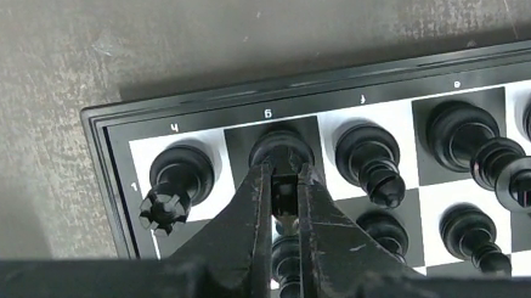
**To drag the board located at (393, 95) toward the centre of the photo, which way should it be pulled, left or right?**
Left

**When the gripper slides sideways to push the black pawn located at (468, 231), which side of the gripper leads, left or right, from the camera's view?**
Right

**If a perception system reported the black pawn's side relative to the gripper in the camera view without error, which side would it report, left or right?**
Right

